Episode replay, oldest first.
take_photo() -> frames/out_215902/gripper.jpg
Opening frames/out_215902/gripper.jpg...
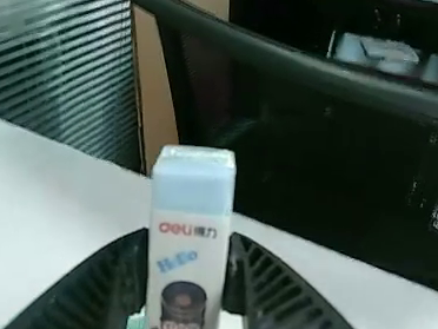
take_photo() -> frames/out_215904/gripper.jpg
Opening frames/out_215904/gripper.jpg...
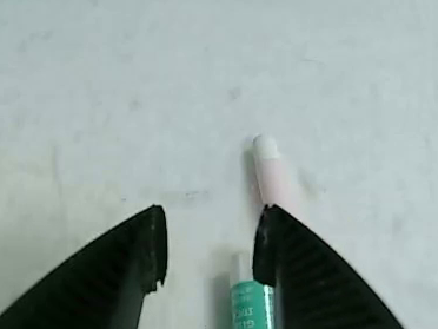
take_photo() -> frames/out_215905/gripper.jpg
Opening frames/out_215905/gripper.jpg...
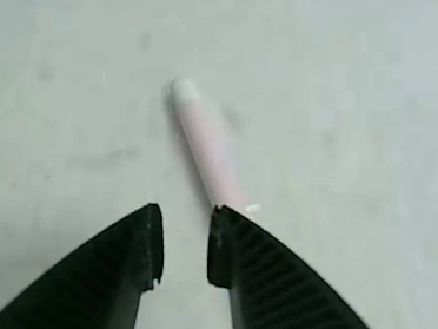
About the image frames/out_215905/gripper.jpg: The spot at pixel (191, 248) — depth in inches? ~10.3 in
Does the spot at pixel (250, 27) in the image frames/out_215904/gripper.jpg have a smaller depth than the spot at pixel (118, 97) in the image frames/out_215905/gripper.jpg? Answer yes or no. No
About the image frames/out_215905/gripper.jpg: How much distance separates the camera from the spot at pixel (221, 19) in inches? ~13.3 in
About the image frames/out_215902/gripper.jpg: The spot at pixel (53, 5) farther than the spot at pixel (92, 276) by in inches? ~35.3 in
